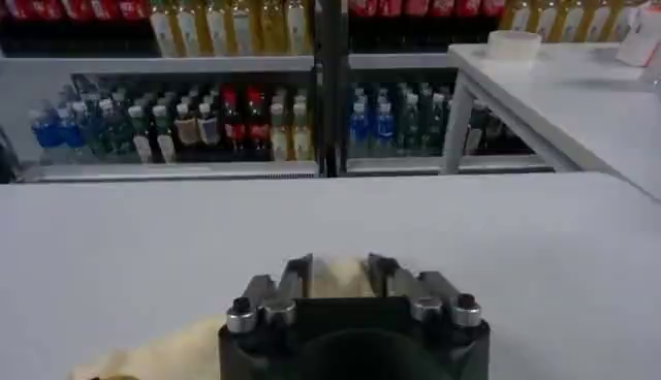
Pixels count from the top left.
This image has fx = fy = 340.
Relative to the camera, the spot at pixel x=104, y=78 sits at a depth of 40.3 in.
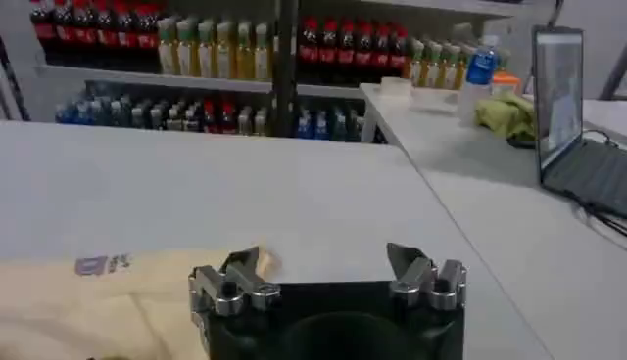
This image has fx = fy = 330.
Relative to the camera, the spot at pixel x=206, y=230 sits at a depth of 14.3 in.
